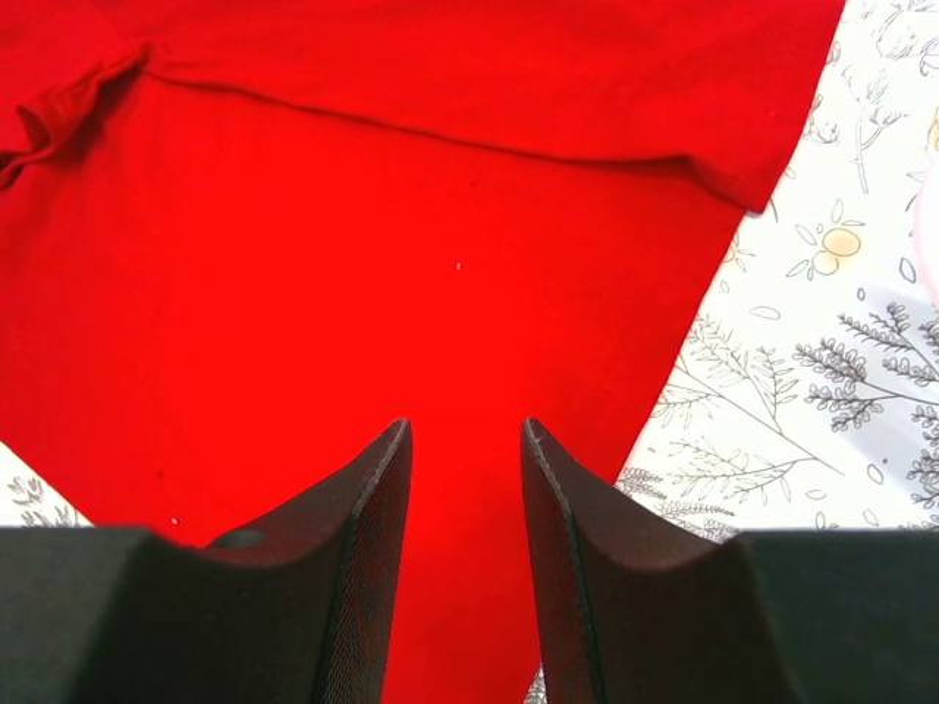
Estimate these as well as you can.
In a list sorted by decreasing x-coordinate, would an object exactly at the image centre come after or before the red cloth at pixel (245, 279)?
=> before
Would someone who claims the red cloth at pixel (245, 279) lies right of the image centre be mistaken?
=> yes
